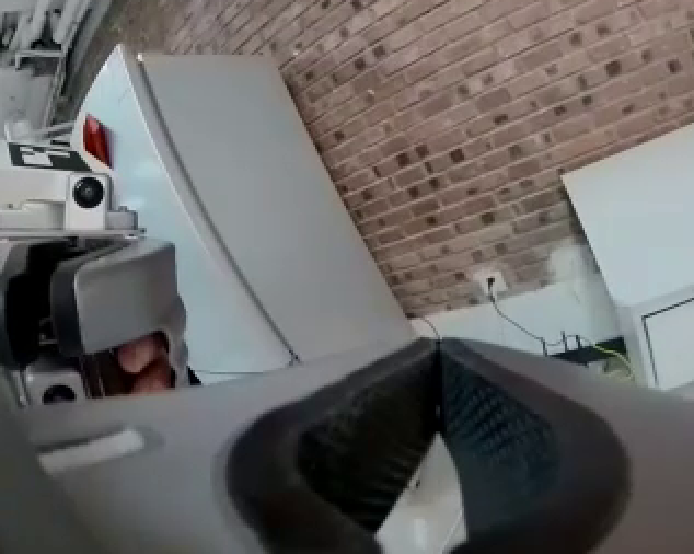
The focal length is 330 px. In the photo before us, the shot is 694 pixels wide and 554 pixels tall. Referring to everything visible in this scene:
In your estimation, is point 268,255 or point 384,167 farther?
point 384,167

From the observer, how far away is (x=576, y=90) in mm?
664

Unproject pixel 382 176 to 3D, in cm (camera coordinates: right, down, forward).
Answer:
(11.4, -34.7, 111.8)

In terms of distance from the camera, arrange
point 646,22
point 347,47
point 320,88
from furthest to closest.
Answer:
point 320,88 → point 347,47 → point 646,22

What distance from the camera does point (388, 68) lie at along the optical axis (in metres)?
0.894

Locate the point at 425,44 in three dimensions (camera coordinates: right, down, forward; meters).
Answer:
(0.208, -0.684, 0.798)

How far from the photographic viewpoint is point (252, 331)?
2.800 ft

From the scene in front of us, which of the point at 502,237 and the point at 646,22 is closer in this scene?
the point at 646,22

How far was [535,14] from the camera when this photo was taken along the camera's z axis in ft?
1.968

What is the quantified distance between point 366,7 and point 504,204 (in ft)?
2.611

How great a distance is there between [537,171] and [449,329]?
727 millimetres

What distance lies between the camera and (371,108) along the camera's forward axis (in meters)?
0.998

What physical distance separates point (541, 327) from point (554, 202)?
49.3 centimetres

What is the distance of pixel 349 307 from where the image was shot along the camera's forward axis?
1.111m

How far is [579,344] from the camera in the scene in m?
1.072

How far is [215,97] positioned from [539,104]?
92.5 cm

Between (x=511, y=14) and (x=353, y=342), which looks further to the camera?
(x=353, y=342)

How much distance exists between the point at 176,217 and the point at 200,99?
0.309 m

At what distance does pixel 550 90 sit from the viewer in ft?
2.300

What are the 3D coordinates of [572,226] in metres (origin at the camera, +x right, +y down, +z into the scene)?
(0.715, -0.126, 0.893)

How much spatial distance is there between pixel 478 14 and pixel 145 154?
0.950 metres

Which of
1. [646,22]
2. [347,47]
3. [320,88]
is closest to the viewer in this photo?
[646,22]

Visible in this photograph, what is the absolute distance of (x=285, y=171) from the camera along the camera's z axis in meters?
0.989
